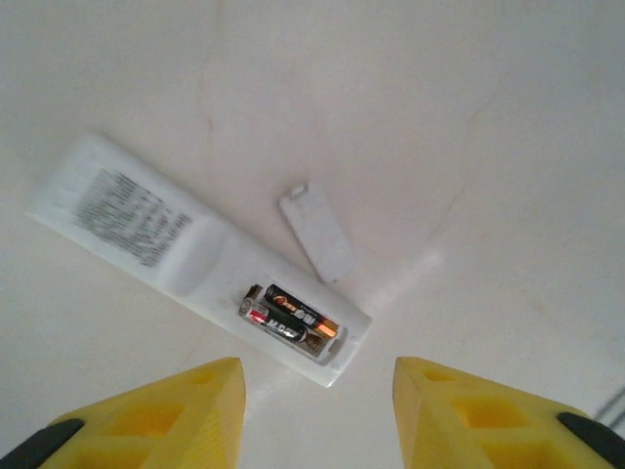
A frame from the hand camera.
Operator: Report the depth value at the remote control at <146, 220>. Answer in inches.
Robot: 7.1
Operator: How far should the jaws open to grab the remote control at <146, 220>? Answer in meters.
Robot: 0.047
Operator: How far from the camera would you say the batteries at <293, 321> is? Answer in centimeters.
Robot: 20.9
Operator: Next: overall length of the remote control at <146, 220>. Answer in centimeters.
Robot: 17.5
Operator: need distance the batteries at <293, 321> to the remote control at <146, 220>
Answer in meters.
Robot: 0.091
